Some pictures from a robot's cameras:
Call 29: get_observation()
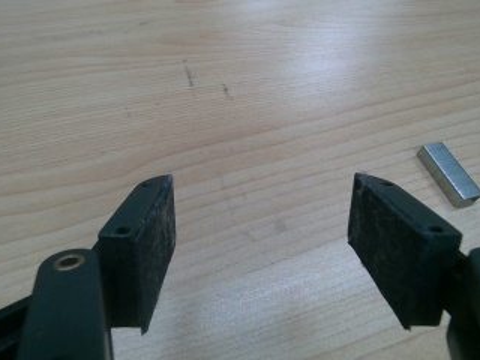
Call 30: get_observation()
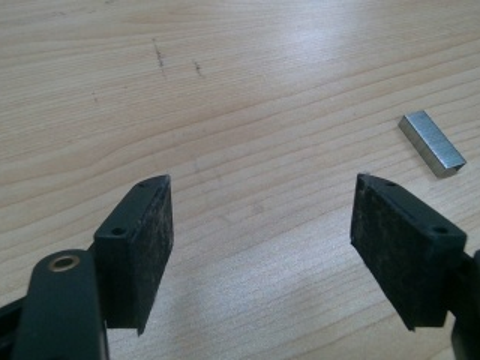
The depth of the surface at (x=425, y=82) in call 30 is 19.9 cm.
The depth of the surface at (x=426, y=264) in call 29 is 7.0 cm.
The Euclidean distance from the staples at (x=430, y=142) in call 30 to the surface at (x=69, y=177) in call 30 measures 18.0 cm.
